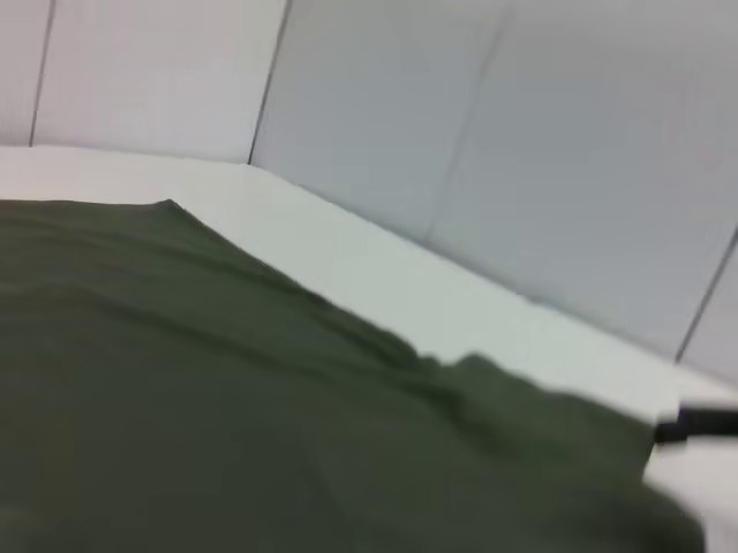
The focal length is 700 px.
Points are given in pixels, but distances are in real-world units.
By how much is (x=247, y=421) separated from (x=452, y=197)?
2.025ft

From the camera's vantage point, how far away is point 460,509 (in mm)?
428

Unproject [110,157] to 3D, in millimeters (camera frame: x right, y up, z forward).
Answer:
(-346, 172, 976)

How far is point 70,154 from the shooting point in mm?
925

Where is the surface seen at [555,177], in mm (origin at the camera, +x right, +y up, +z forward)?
(250, 134, 911)

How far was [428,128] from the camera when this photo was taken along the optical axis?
3.315ft

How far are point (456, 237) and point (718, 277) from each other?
0.340m

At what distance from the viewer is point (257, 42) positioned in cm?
111.0

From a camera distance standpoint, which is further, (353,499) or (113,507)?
(353,499)

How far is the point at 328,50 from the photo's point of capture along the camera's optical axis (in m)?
1.092

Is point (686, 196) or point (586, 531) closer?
point (586, 531)

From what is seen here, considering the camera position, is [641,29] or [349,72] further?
[349,72]

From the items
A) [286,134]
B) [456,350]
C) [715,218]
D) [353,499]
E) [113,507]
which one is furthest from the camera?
[286,134]

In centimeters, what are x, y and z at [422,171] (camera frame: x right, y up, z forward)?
(8.9, 16.1, 102.3)

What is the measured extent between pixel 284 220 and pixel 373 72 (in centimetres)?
28.2

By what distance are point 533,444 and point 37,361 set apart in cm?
34.9

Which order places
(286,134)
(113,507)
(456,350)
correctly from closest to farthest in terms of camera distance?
(113,507) < (456,350) < (286,134)

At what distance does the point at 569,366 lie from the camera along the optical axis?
727 mm

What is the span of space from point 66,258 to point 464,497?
15.85 inches

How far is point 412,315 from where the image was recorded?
0.743 metres

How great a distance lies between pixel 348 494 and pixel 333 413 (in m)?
0.093

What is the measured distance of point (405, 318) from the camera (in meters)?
0.726

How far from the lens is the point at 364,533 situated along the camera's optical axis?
1.255ft
